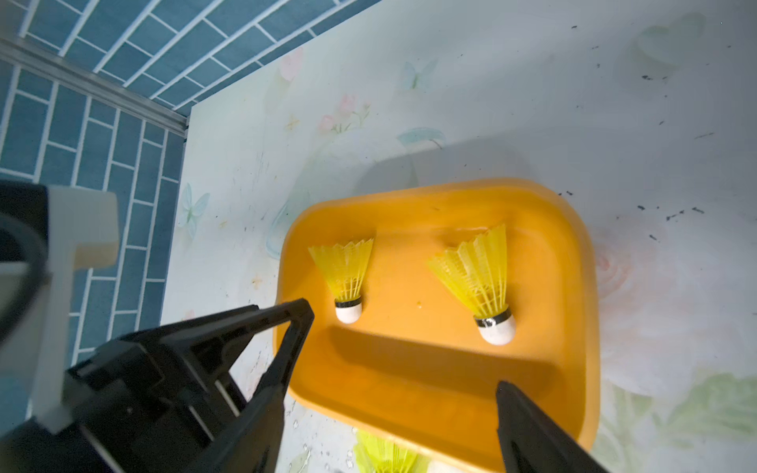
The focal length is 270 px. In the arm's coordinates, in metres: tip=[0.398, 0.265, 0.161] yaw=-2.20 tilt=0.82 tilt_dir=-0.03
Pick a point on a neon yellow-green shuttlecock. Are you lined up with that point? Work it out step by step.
Neon yellow-green shuttlecock: at (379, 457)
Where the gripper would land, going straight down: (476, 341)
Gap right in the picture ≈ -0.065 m
Gap up in the picture ≈ -0.078 m
Picture right, in the arm's axes = (cos(yaw), sin(yaw)) = (cos(-2.20), sin(-2.20)) = (-0.589, -0.808)
Picture up, in the arm's axes = (-sin(yaw), cos(yaw)) = (0.808, -0.589)
Move = gap right × picture right + gap up × picture up = -0.065 × (-0.589, -0.808) + (-0.078) × (0.808, -0.589) = (-0.025, 0.098) m
Target = tip + move = (0.398, 0.265) + (-0.025, 0.098) = (0.373, 0.363) m
Length of the move = √((-0.025)² + 0.098²) = 0.101 m
Lined up (within 0.02 m)? 0.101 ≥ 0.02, so no
